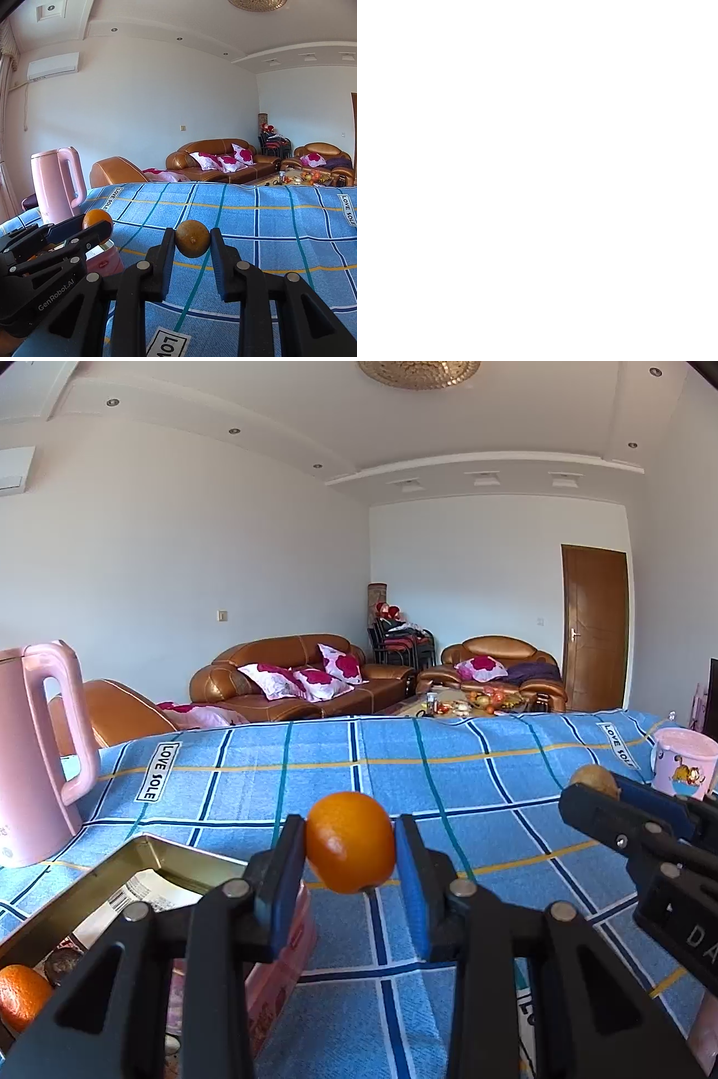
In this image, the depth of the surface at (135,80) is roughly 7.4 feet.
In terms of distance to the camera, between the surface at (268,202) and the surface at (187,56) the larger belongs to the surface at (187,56).
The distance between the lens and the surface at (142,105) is 7.9 feet.
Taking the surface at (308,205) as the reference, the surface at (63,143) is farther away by 5.3 feet.
